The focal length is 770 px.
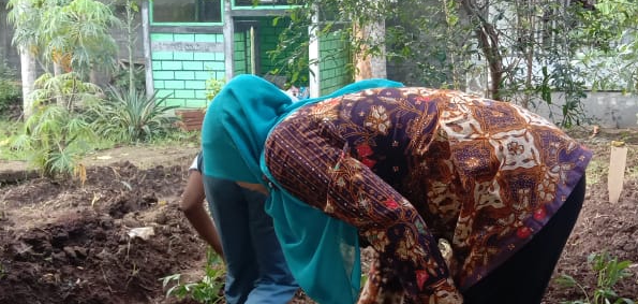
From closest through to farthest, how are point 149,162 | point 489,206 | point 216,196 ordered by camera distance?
point 489,206, point 216,196, point 149,162

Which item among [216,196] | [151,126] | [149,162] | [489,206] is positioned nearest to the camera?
[489,206]

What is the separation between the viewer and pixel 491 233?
2.08 meters

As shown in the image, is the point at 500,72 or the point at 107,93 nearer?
the point at 500,72

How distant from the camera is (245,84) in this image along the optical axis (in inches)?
102

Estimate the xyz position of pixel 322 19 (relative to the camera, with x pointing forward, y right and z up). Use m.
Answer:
(4.90, 0.02, 0.83)

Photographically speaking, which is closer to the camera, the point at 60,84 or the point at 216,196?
the point at 216,196

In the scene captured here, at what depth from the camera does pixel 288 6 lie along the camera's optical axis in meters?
4.87

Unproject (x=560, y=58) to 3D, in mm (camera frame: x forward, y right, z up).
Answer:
(4103, 1275, 492)

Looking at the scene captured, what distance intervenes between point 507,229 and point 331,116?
22.1 inches

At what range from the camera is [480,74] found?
4.67 m

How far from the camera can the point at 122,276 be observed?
187 inches

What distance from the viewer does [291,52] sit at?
4.44 meters

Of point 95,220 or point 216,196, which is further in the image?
point 95,220

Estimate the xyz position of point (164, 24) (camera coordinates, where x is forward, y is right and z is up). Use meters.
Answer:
(12.23, -2.44, 2.01)

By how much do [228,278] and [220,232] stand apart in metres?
0.22

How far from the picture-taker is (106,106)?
1137 centimetres

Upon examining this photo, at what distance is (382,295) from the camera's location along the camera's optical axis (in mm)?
2299

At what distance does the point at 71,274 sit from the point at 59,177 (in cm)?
301

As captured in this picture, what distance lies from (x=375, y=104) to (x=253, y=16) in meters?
10.6

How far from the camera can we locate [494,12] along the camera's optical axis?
173 inches

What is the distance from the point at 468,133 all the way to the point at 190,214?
157 centimetres

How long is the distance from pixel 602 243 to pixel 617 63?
232cm
